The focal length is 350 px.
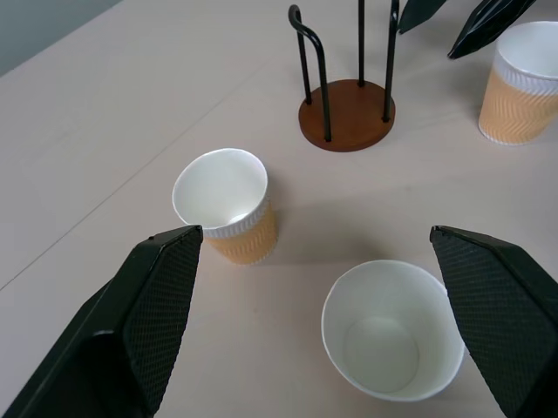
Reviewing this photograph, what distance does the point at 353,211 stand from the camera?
324mm

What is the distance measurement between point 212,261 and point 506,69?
0.30m

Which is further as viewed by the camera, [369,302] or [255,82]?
[255,82]

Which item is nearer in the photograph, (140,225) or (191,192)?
(191,192)

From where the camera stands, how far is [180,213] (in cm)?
25.5

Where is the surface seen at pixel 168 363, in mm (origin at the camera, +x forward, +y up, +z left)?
(76, -34, 24)

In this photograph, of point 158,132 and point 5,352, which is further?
point 158,132

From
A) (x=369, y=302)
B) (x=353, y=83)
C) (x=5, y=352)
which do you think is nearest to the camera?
(x=369, y=302)

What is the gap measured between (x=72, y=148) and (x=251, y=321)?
357 millimetres

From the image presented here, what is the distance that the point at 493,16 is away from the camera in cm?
25.1

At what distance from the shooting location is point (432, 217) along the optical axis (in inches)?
11.94

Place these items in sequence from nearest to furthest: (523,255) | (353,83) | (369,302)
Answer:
(523,255) < (369,302) < (353,83)

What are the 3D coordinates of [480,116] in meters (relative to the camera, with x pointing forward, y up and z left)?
(0.334, 0.093, -0.198)

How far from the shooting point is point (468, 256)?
0.08m

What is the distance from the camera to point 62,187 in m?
0.42

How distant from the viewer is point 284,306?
28.9 centimetres

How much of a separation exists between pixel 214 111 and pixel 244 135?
0.07 m

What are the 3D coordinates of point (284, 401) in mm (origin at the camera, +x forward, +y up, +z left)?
(249, -139, -4)

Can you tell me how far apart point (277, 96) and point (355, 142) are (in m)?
0.13

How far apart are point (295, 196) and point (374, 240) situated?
0.296 feet

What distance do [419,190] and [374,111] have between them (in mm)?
109

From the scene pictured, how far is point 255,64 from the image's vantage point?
47.4 cm

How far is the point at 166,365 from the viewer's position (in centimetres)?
7.5
